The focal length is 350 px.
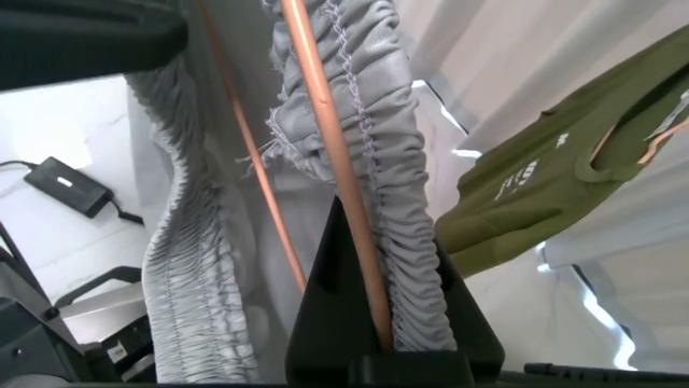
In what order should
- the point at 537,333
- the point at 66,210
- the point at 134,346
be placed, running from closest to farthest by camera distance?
the point at 134,346
the point at 66,210
the point at 537,333

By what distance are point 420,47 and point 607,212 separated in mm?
896

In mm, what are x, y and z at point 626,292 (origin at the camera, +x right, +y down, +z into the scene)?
(1027, 359, 1231)

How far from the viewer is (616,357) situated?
4.196 ft

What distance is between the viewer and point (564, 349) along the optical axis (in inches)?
49.12

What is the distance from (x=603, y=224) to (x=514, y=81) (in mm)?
570

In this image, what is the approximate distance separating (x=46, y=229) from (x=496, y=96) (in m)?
1.541

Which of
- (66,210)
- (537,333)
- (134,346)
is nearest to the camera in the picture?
(134,346)

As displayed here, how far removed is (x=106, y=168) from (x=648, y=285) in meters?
1.825

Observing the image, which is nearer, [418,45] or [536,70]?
[536,70]

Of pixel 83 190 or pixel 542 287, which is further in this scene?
pixel 542 287

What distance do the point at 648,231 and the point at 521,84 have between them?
0.589 meters

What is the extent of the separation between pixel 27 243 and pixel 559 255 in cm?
173.8

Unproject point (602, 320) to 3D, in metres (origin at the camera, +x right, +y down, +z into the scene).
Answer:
(1.012, 0.495, 1.323)

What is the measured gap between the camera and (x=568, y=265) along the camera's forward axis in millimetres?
1270

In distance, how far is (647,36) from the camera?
2.807 ft

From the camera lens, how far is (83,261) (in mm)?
966

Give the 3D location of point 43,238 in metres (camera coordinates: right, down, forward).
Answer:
(-0.848, 0.129, 0.965)

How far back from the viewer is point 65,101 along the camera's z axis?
1128 millimetres

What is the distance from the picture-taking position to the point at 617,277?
4.022 feet

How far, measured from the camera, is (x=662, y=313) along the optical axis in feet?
3.796

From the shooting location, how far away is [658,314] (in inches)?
46.11

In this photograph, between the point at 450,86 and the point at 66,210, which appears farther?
the point at 450,86
